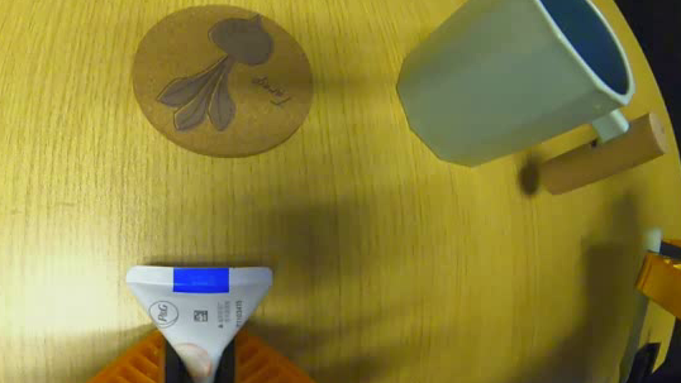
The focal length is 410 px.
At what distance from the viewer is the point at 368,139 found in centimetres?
20.3

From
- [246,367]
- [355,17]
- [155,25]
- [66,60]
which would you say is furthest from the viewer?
[355,17]

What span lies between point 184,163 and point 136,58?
0.205 feet

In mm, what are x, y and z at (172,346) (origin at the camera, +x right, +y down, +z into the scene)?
(-50, 58, 113)

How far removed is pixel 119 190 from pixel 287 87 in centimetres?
9.6

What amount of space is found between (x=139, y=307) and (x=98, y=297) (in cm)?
1.7

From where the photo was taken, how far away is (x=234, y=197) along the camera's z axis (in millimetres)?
166

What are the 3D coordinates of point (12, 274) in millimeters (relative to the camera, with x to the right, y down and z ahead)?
(-124, 40, 116)

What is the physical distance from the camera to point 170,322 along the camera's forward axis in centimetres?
11.6

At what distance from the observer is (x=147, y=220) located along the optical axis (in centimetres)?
14.7

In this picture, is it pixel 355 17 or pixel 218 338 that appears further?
pixel 355 17

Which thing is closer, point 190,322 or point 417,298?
point 190,322

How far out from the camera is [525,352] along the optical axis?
227 mm

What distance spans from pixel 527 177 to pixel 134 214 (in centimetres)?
23.4

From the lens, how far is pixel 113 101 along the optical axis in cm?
15.1

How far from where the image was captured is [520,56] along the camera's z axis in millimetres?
132

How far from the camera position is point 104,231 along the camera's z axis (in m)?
0.138

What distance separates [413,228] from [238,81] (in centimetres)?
11.7

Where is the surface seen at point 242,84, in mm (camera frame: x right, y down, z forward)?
(-44, -57, 179)

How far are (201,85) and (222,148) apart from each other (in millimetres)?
36

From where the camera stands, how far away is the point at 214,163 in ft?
0.543

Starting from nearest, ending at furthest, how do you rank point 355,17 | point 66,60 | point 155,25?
point 66,60 < point 155,25 < point 355,17

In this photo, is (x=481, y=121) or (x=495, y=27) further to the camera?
(x=481, y=121)
